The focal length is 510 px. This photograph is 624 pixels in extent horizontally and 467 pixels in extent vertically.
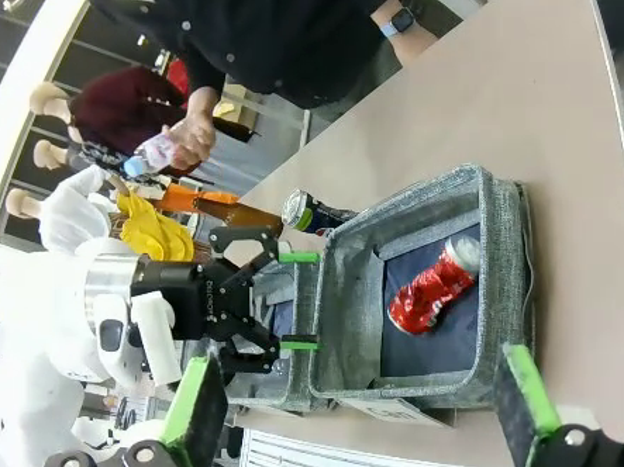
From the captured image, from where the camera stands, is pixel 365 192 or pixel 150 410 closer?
pixel 365 192

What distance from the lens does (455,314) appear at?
0.536 metres

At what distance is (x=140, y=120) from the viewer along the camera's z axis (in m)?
2.233

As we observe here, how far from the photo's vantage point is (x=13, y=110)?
4.819m

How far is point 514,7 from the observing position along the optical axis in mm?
581

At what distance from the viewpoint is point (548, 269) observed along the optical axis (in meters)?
0.449

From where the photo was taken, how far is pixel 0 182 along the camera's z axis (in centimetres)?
483.5

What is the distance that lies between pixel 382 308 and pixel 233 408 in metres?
0.484

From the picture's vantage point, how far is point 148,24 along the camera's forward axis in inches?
35.47

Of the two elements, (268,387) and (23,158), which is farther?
(23,158)

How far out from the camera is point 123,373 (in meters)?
0.434

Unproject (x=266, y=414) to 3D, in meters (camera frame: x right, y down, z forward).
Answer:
(-0.085, 0.329, 0.891)

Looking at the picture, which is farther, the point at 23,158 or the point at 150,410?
the point at 23,158

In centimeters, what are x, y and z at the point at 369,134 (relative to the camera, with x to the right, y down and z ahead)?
(9.6, -16.7, 84.4)

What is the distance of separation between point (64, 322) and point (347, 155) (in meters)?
0.578

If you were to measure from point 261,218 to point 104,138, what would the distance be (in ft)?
5.033

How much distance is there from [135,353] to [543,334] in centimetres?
37.2

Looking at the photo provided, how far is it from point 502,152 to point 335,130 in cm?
46.3

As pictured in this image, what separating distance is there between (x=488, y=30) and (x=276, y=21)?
41.1 centimetres

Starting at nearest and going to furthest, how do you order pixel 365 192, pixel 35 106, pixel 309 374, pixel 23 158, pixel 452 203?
1. pixel 452 203
2. pixel 309 374
3. pixel 365 192
4. pixel 35 106
5. pixel 23 158

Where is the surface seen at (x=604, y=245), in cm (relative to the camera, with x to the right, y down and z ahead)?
(25.7, 1.1, 39.8)

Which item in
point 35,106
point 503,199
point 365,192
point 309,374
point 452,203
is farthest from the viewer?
point 35,106

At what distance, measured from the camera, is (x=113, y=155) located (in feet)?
7.627
